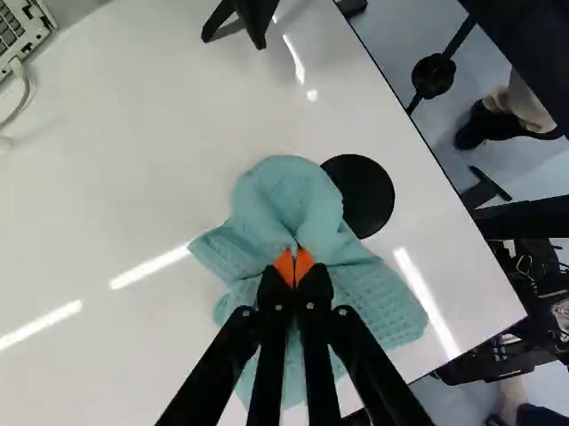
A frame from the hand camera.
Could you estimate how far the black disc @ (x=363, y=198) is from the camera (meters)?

0.219 m.

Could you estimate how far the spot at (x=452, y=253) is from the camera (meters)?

0.212 m.

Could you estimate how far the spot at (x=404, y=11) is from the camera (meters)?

1.043 m.

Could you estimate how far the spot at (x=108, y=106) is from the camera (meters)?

0.243 m.

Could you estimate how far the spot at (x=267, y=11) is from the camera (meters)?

0.176 m.

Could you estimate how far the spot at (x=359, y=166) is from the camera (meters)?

0.222 m.

